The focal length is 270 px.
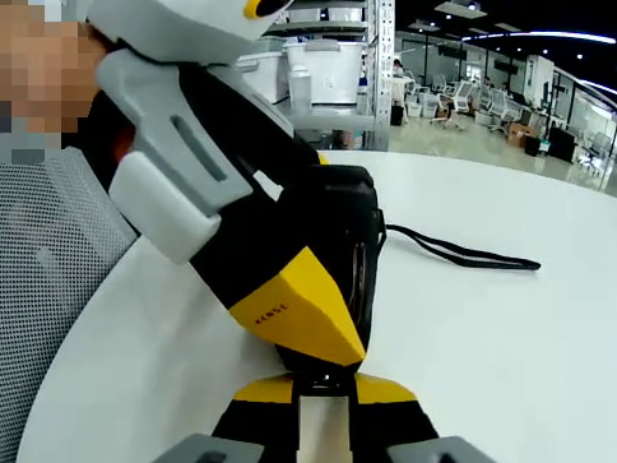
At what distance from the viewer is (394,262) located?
0.624ft

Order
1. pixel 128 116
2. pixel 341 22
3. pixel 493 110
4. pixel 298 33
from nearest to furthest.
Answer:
pixel 128 116, pixel 341 22, pixel 298 33, pixel 493 110

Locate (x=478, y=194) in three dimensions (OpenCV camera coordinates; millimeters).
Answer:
(202, -47, 276)

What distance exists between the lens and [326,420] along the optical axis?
4.05 inches

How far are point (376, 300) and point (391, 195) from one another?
145 millimetres

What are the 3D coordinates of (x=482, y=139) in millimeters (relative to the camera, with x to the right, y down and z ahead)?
(2524, -1405, 3231)

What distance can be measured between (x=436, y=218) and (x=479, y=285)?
0.287 feet

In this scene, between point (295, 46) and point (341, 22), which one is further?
point (341, 22)

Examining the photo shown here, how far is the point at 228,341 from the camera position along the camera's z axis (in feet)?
0.47

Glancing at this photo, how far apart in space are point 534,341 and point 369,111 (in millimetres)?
894

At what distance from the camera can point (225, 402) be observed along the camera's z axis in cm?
11.1

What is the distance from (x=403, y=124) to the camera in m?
3.56

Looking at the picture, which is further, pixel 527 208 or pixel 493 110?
pixel 493 110

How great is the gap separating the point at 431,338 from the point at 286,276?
0.11 meters

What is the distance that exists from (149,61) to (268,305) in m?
0.10

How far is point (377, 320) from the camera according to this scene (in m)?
0.15

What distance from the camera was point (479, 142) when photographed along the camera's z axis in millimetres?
3138

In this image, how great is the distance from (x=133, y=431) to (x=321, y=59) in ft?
3.54

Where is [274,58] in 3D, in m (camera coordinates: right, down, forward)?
(-0.148, -0.708, 0.936)

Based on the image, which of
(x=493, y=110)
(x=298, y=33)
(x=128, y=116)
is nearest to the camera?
(x=128, y=116)

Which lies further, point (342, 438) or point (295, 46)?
point (295, 46)

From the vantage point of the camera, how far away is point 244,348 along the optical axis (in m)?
0.14

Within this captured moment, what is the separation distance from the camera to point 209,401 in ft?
0.36
